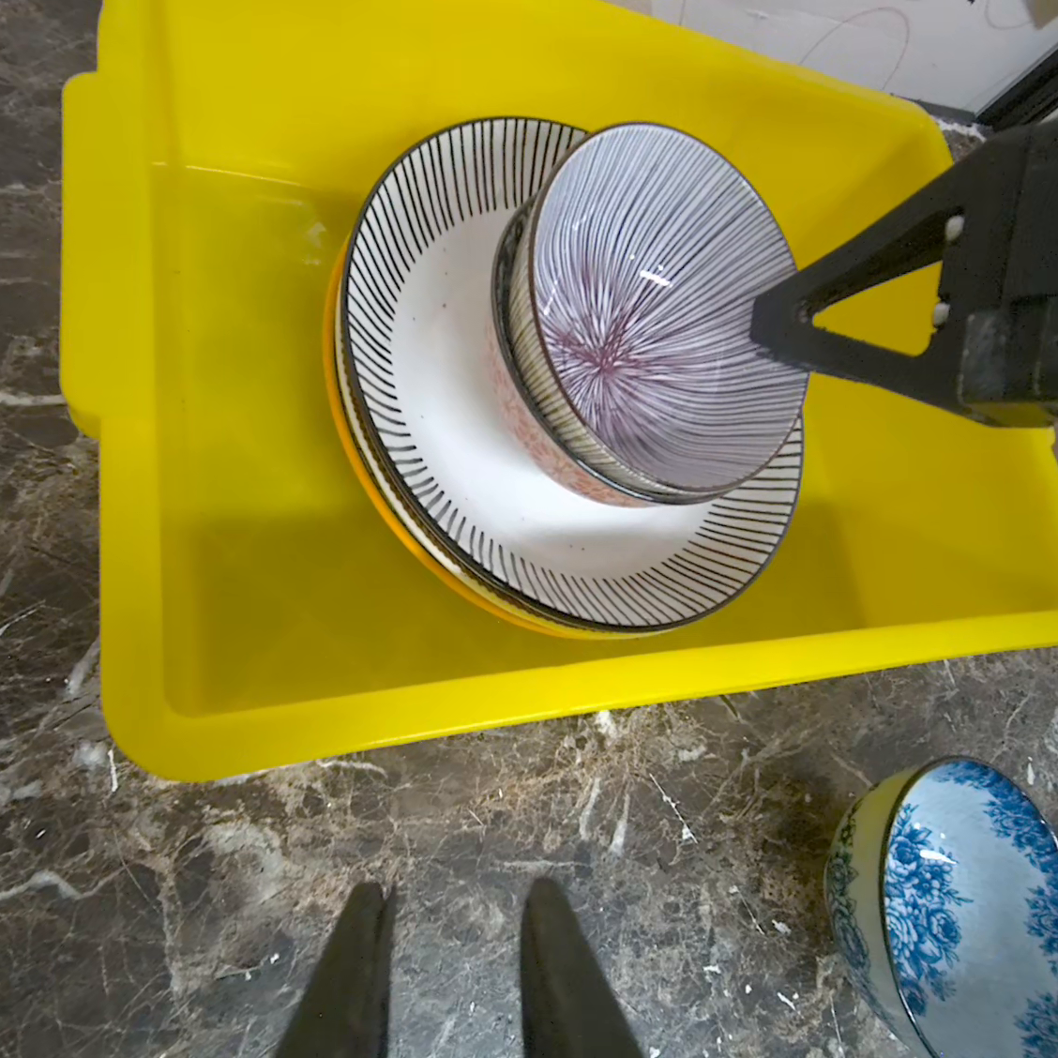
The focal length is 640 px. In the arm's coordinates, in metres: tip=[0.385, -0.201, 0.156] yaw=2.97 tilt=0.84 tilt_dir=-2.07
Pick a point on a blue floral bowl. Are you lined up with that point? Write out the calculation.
Blue floral bowl: at (974, 965)
Going straight down, the gripper lands at: (308, 844)
Offset right in the image ≈ 0.297 m
Offset up in the image ≈ -0.056 m
Image right, in the arm's axes = (cos(yaw), sin(yaw)) = (cos(2.97), sin(2.97)) = (-0.985, 0.171)
Image up, in the arm's axes = (-sin(yaw), cos(yaw)) = (-0.171, -0.985)
Move = offset right × image right + offset up × image up = 0.297 × (-0.985, 0.171) + (-0.056) × (-0.171, -0.985) = (-0.283, 0.106) m
New position = tip + move = (0.385, -0.201) + (-0.283, 0.106) = (0.102, -0.095) m
Distance to move = √((-0.283)² + 0.106²) = 0.302 m
Lined up (within 0.02 m)? 0.302 ≥ 0.02, so no
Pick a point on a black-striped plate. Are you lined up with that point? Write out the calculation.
Black-striped plate: at (536, 524)
Going straight down, the gripper lands at: (308, 844)
Offset right in the image ≈ 0.076 m
Offset up in the image ≈ 0.110 m
Image right, in the arm's axes = (cos(yaw), sin(yaw)) = (cos(2.97), sin(2.97)) = (-0.985, 0.171)
Image up, in the arm's axes = (-sin(yaw), cos(yaw)) = (-0.171, -0.985)
Move = offset right × image right + offset up × image up = 0.076 × (-0.985, 0.171) + 0.110 × (-0.171, -0.985) = (-0.094, -0.095) m
New position = tip + move = (0.385, -0.201) + (-0.094, -0.095) = (0.291, -0.296) m
Distance to move = √((-0.094)² + (-0.095)²) = 0.134 m
Lined up (within 0.02 m)? 0.134 ≥ 0.02, so no
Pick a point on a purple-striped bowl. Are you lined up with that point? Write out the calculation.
Purple-striped bowl: at (643, 322)
Going straight down, the gripper lands at: (308, 844)
Offset right in the image ≈ 0.105 m
Offset up in the image ≈ 0.178 m
Image right, in the arm's axes = (cos(yaw), sin(yaw)) = (cos(2.97), sin(2.97)) = (-0.985, 0.171)
Image up, in the arm's axes = (-sin(yaw), cos(yaw)) = (-0.171, -0.985)
Move = offset right × image right + offset up × image up = 0.105 × (-0.985, 0.171) + 0.178 × (-0.171, -0.985) = (-0.134, -0.157) m
New position = tip + move = (0.385, -0.201) + (-0.134, -0.157) = (0.251, -0.358) m
Distance to move = √((-0.134)² + (-0.157)²) = 0.206 m
Lined up (within 0.02 m)? 0.206 ≥ 0.02, so no
